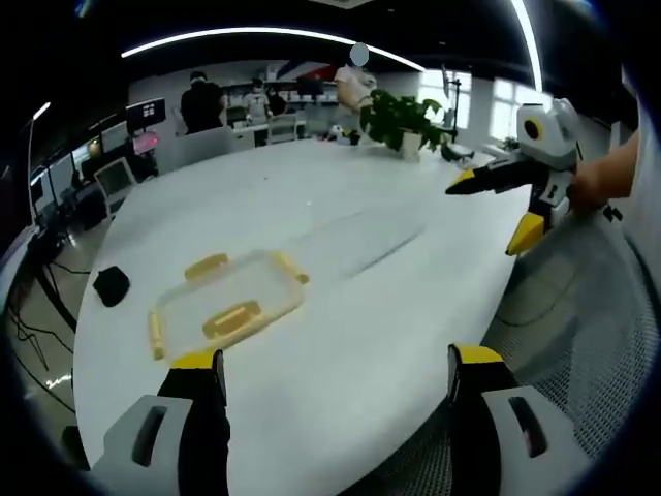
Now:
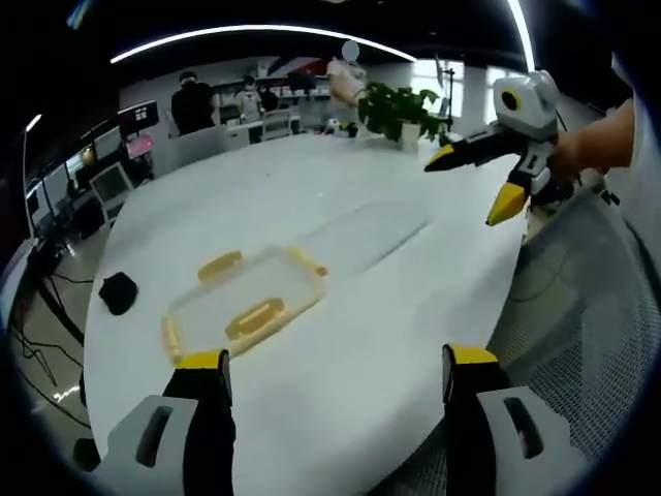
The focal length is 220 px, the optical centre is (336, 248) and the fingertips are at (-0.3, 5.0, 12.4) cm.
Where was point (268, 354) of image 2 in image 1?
[245, 355]
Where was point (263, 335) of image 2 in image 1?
[242, 336]
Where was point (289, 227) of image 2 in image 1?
[279, 232]
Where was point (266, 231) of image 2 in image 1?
[256, 235]
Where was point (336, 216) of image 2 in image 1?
[326, 222]
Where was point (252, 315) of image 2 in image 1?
[227, 317]
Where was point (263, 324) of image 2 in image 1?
[240, 326]
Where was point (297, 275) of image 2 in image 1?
[279, 280]
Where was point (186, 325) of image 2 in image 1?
[171, 320]
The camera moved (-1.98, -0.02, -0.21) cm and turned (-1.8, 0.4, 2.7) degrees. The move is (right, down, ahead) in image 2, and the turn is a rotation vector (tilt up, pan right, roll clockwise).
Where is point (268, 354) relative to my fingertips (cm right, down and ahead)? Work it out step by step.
Match in image 1: (245, 355)
Lens distortion: too large to triangulate
Depth by eye: about 17.5 cm
Right of the camera: about -6.1 cm
Down from the camera: about 9.6 cm
Offset = (right, down, depth) - fingertips = (-6.1, 9.6, 17.5) - (-0.3, 5.0, 12.4) = (-5.8, 4.6, 5.1) cm
Between the fingers? no
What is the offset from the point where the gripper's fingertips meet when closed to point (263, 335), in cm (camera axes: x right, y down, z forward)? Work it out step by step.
Match in image 1: (242, 336)
Lens distortion: too large to triangulate
Depth by eye: about 18.5 cm
Right of the camera: about -6.7 cm
Down from the camera: about 8.0 cm
Offset = (right, down, depth) - fingertips = (-6.7, 8.0, 18.5) - (-0.3, 5.0, 12.4) = (-6.4, 3.0, 6.1) cm
Between the fingers? no
